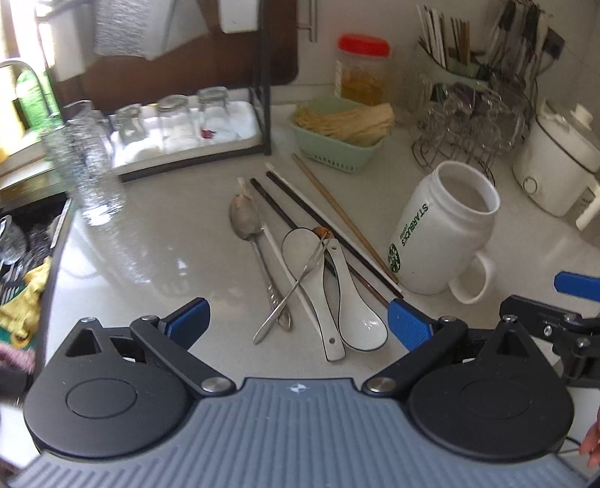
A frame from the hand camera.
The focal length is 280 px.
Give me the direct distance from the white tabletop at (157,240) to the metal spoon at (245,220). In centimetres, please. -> approximately 11 cm
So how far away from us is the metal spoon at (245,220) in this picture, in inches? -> approximately 13 in
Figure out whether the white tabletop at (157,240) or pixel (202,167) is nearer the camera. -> the white tabletop at (157,240)
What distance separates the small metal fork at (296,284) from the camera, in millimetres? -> approximately 286 mm
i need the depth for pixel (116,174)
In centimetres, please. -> approximately 36 cm
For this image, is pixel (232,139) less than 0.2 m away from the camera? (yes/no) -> no
